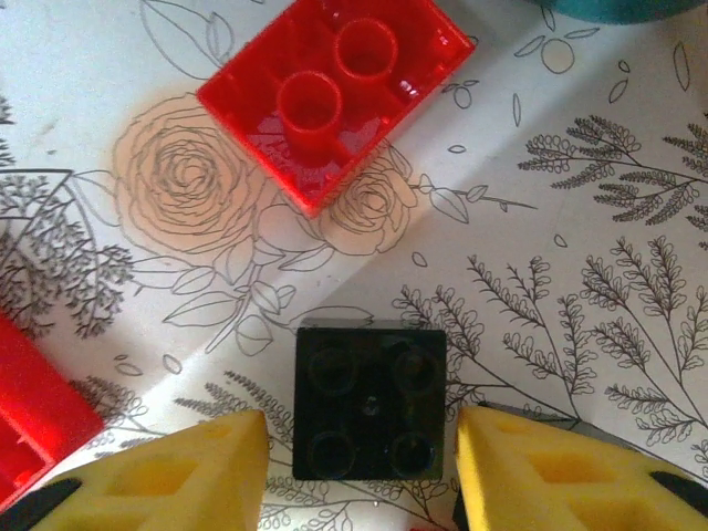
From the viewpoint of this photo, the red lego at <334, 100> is 8.6 centimeters away.
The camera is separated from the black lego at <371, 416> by 8.8 centimeters.
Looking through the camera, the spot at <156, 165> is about 10.4 centimeters away.
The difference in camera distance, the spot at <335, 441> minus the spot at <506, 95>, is -2.5 centimeters.
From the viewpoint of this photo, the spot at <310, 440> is 8.6 centimeters away.
